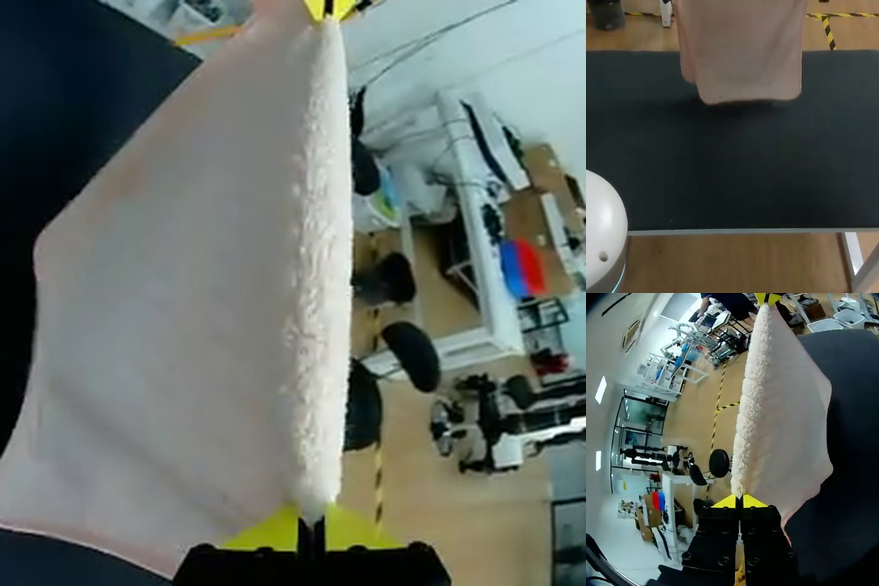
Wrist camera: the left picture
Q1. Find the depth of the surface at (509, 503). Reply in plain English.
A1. I'd say 2.68 m.

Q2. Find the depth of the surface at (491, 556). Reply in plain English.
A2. I'd say 2.28 m.

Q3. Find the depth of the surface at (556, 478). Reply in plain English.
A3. I'd say 3.31 m.

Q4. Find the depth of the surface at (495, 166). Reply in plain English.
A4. I'd say 1.82 m.

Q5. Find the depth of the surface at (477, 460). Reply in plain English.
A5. I'd say 2.41 m.

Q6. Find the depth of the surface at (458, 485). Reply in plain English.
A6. I'd say 2.25 m.

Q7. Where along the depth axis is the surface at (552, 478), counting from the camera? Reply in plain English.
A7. 3.35 m from the camera.

